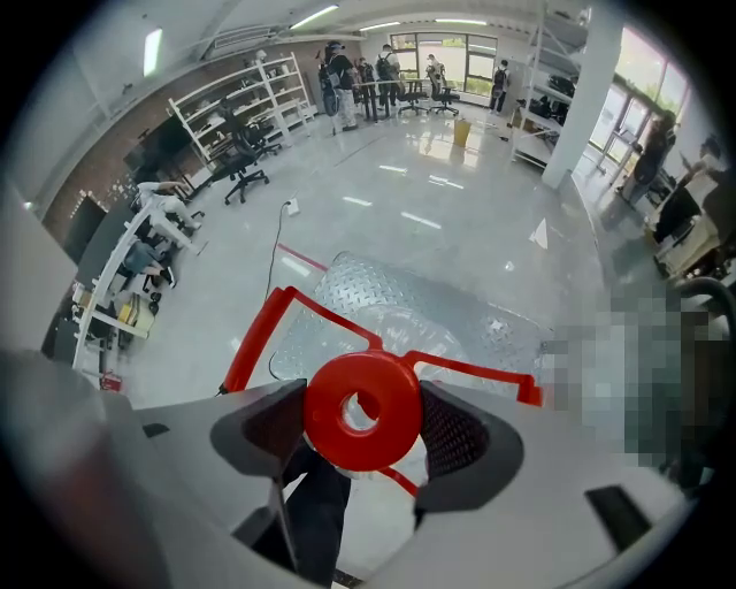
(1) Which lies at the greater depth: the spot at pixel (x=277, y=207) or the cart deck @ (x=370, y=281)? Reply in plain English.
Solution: Comparing the cart deck @ (x=370, y=281) and the spot at pixel (x=277, y=207), the more distant object is the spot at pixel (x=277, y=207).
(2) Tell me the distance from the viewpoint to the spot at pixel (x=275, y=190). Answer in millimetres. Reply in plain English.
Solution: The spot at pixel (x=275, y=190) appears at a camera distance of 1630 mm.
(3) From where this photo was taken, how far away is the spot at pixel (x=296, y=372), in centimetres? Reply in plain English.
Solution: Seen from the camera, the spot at pixel (x=296, y=372) lies at a depth of 60.6 cm.
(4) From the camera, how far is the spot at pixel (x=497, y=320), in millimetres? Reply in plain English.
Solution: The depth of the spot at pixel (x=497, y=320) is 580 mm.
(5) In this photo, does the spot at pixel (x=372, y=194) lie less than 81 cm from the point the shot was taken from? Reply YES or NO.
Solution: NO
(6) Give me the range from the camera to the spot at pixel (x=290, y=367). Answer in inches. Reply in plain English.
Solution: The spot at pixel (x=290, y=367) is at a depth of 24.3 in.
